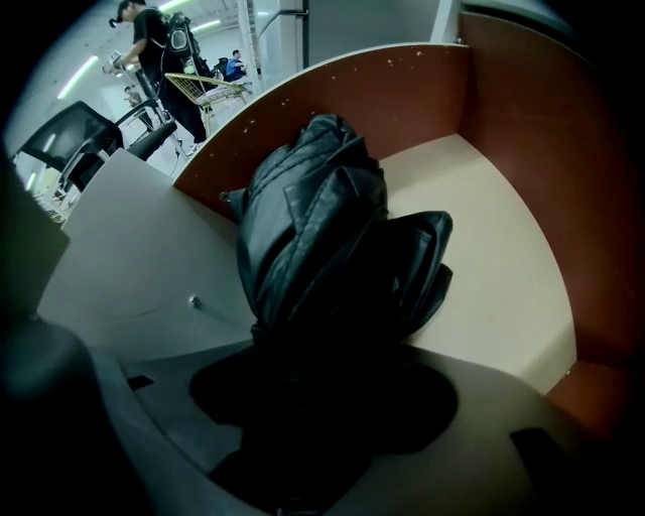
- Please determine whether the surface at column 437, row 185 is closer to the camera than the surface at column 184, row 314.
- no
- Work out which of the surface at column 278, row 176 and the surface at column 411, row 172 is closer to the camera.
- the surface at column 278, row 176
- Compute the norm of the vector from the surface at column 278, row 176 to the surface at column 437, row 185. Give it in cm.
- 12.4 centimeters
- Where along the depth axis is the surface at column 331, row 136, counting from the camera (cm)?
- 8.7 centimeters
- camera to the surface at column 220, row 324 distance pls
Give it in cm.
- 8.5 centimeters
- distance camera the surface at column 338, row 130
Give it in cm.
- 9.0 centimeters
